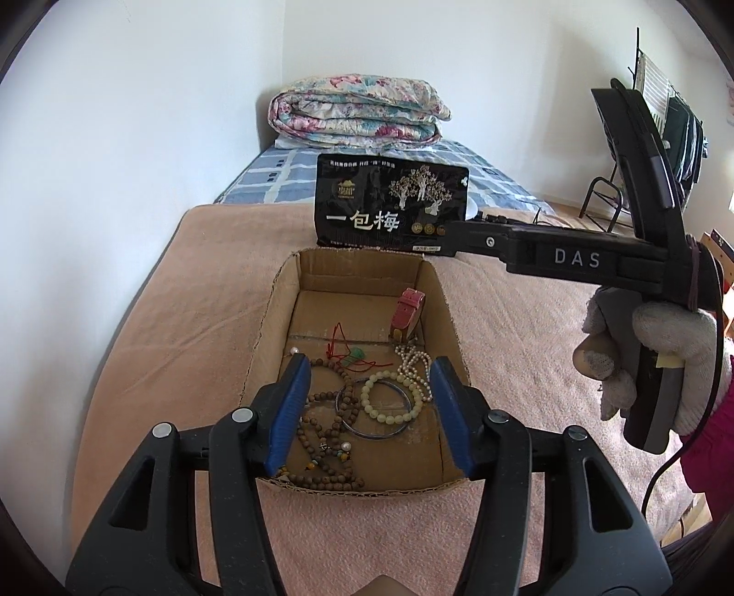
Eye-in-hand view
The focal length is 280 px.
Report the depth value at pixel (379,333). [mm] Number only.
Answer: 318
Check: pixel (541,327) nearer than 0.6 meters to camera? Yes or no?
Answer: Yes
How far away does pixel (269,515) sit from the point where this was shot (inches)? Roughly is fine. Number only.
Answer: 6
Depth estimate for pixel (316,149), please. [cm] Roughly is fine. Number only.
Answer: 101
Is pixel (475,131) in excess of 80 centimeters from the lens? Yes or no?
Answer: Yes
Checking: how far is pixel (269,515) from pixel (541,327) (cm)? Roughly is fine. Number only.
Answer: 39
